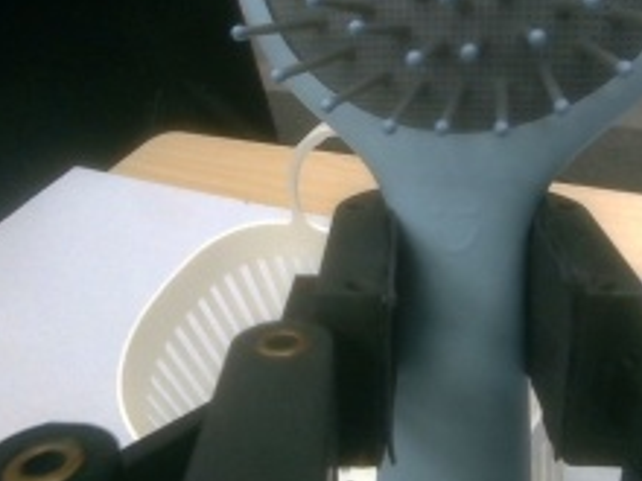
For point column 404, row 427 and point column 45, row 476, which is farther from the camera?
point column 404, row 427
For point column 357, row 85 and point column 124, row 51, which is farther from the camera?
point column 124, row 51
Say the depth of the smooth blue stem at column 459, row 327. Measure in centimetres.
roughly 9.0 centimeters
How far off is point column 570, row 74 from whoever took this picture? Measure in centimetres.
roughly 8.1 centimeters
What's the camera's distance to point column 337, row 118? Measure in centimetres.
roughly 9.1 centimeters
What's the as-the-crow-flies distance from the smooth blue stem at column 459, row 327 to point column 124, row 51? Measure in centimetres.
roughly 135.4 centimeters
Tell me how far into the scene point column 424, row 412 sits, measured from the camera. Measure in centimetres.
roughly 9.3 centimeters
